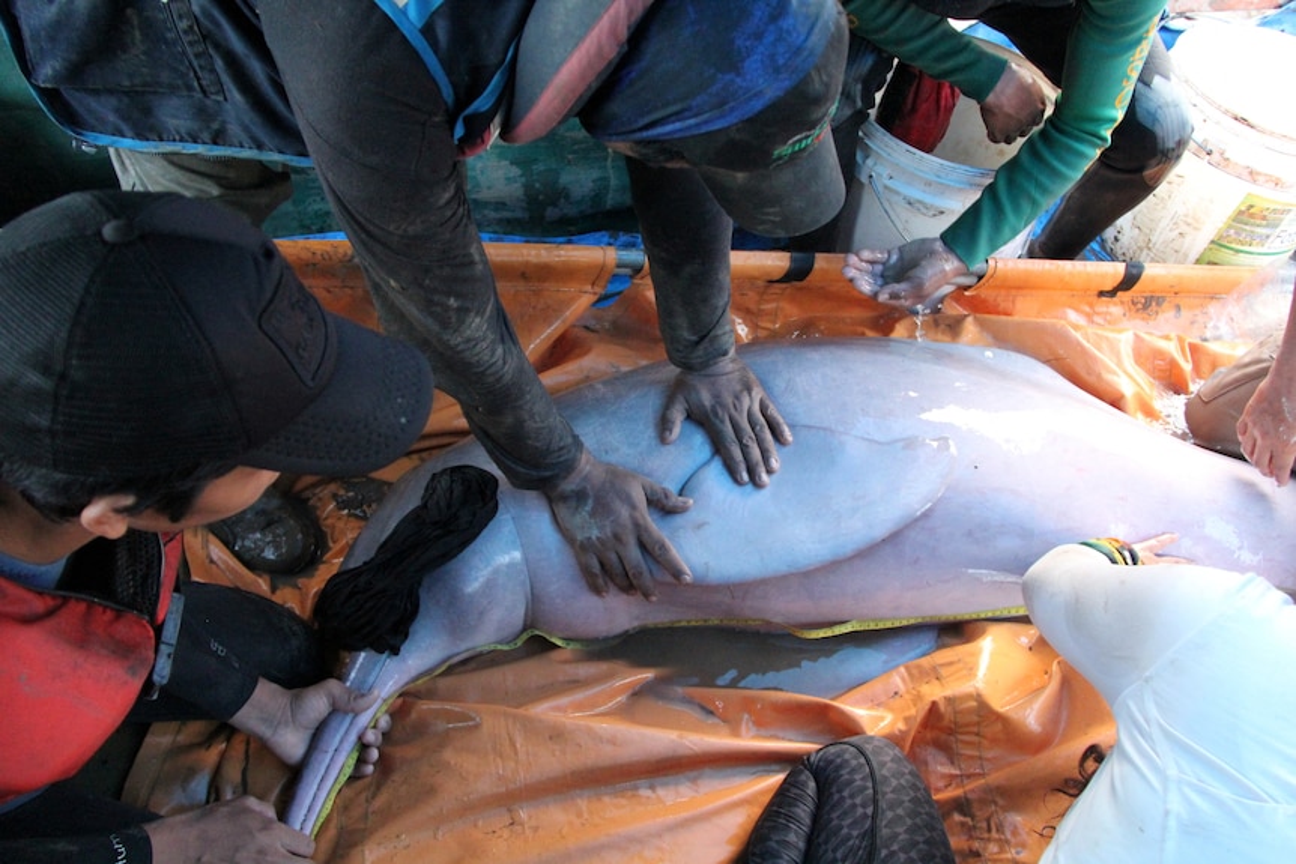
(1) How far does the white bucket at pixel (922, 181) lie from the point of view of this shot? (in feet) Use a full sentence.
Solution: The camera sees the white bucket at pixel (922, 181) at a depth of 4.5 feet.
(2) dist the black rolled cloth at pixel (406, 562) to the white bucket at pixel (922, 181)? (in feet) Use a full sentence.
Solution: Going straight from the black rolled cloth at pixel (406, 562) to the white bucket at pixel (922, 181) covers 2.7 feet.
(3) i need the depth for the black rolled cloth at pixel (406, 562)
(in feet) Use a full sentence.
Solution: As far as I can tell, the black rolled cloth at pixel (406, 562) is 3.6 feet from the camera.
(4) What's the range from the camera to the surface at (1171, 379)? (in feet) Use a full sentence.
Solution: From the viewpoint of this photo, the surface at (1171, 379) is 4.9 feet away.
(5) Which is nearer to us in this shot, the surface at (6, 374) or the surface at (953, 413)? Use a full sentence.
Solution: Looking at the surface at (6, 374) and the surface at (953, 413), what sits nearer the lens is the surface at (6, 374).
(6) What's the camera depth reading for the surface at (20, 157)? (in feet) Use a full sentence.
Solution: Looking through the camera, the surface at (20, 157) is about 4.6 feet away.
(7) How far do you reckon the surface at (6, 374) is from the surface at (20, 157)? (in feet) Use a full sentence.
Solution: A string stretched from the surface at (6, 374) to the surface at (20, 157) would measure 3.1 feet.
